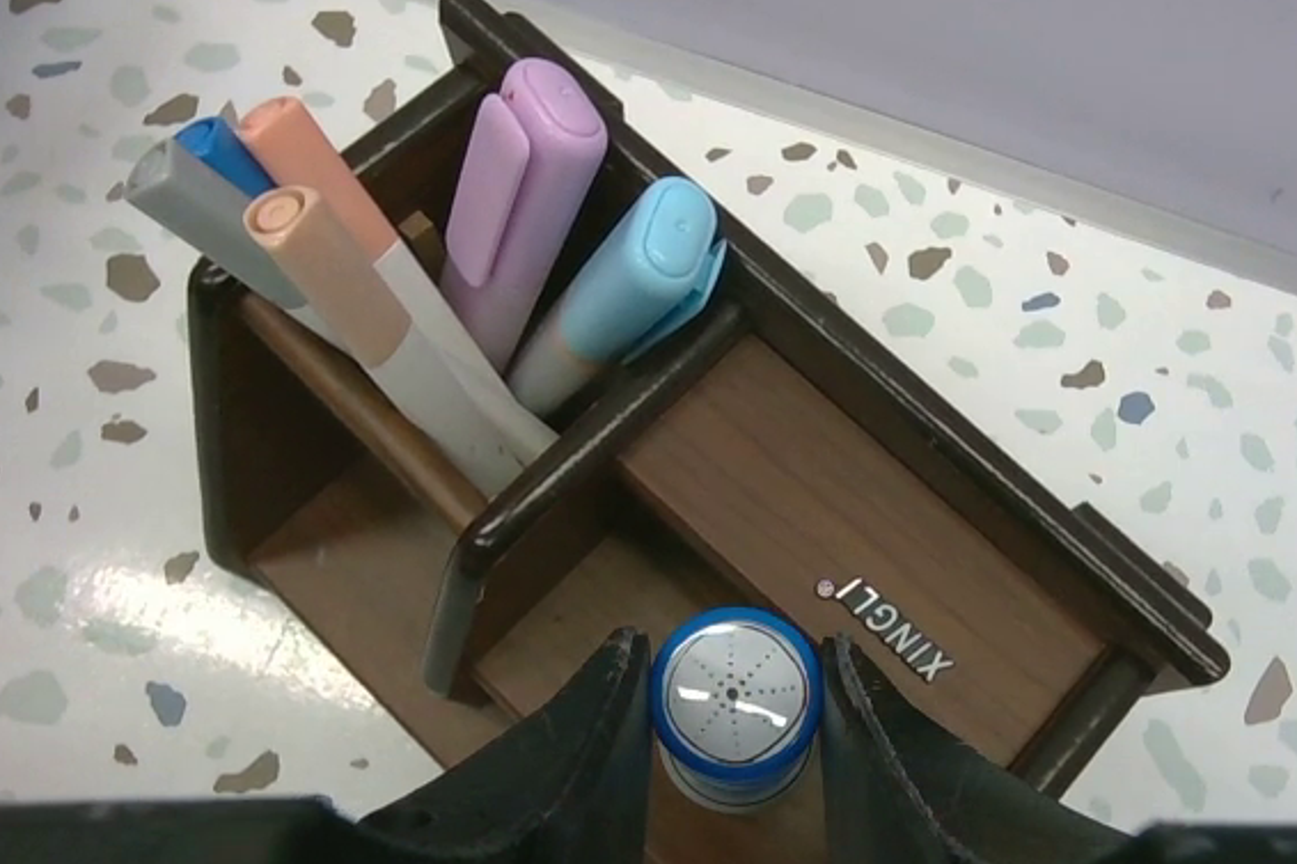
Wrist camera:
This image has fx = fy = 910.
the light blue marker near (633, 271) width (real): 1.8 cm.
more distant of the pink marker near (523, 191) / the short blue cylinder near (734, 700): The pink marker.
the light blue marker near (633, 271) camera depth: 15.5 cm.
